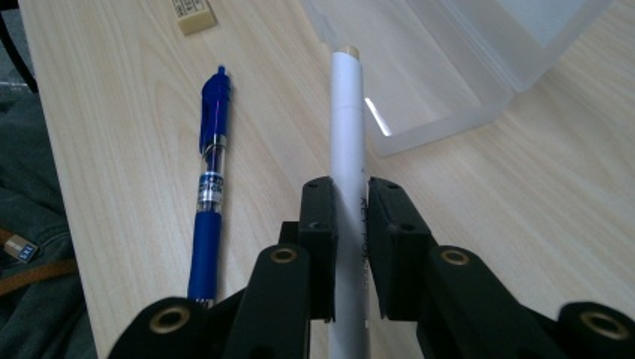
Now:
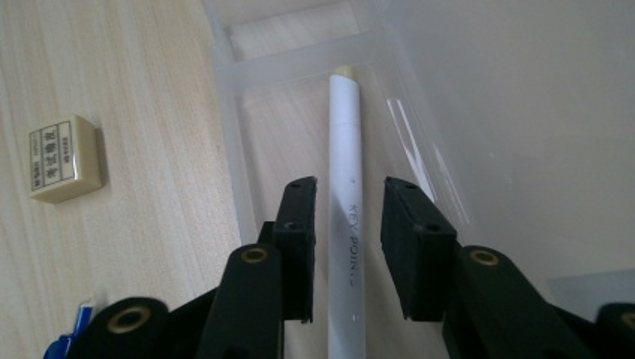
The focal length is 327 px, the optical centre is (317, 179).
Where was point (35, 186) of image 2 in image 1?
[180, 15]
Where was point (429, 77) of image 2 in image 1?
out of view
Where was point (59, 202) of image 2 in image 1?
[188, 34]
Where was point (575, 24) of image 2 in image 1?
out of view
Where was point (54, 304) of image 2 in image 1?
[196, 79]
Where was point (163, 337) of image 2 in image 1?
on the gripper
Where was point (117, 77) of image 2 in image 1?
out of view
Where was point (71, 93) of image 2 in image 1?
out of view
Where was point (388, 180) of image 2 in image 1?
on the gripper
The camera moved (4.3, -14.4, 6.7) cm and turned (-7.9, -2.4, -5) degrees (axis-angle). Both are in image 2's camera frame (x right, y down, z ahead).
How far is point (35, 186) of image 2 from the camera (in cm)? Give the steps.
Same point in image 1: (180, 15)
Lens distortion: small
Without the rotation = (180, 15) rotated by (7.9, 2.4, 5) degrees = (203, -55)
Shift in y = -55 − 186 = -241 px
Pixels from centre = -55 − 179 = -234 px
Depth = (focal length × move down − pixels from centre × move ahead) ÷ shift = (327 × (-14.4) − (-234) × 6.7) ÷ (-241) = (-4708.8 − (-1567.8)) ÷ (-241) = -3141 ÷ (-241) = 13.0 cm
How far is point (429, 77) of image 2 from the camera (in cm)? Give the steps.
Same point in image 1: out of view, so can't triangulate
Depth by eye ≈ 14.8 cm
